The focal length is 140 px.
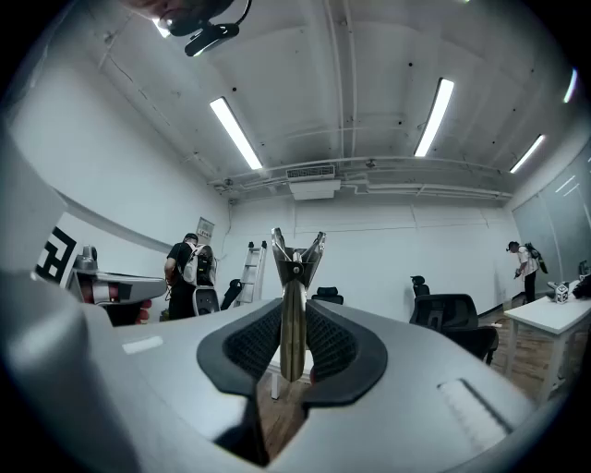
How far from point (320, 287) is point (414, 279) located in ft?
16.759

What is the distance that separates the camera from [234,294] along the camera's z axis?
21.029 ft

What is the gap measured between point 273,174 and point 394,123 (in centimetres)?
851.5

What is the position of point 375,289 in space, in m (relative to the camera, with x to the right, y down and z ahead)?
(4.923, 3.352, 7.029)

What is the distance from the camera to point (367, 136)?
692.3 centimetres

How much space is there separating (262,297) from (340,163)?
993.7 cm

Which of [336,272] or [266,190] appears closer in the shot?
[336,272]

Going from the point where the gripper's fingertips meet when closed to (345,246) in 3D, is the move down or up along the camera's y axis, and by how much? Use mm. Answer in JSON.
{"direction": "down", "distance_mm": 851}

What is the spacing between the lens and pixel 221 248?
417.38 inches

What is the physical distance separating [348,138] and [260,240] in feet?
29.521

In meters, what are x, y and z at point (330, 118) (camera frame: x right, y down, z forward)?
(2.063, -5.908, 5.952)

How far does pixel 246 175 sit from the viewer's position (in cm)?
951.3

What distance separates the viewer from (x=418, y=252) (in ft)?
22.870

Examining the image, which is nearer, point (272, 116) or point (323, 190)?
point (272, 116)

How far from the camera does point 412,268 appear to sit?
22.273ft

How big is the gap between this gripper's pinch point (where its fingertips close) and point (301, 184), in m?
8.750

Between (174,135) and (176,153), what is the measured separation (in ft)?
4.097

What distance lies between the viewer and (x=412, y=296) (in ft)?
20.436

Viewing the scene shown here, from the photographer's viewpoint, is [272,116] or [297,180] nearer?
[272,116]

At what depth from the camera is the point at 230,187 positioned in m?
10.145

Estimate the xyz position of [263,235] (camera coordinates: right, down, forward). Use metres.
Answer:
(-2.024, 0.236, 10.321)

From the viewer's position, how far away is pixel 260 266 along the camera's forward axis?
902.1cm

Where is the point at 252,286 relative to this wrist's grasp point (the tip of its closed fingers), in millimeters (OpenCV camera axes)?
(-2475, 3535, 8474)

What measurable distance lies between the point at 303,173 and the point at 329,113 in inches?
139.38

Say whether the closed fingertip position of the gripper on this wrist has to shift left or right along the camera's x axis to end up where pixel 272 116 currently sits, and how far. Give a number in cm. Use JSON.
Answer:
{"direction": "left", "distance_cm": 91.8}
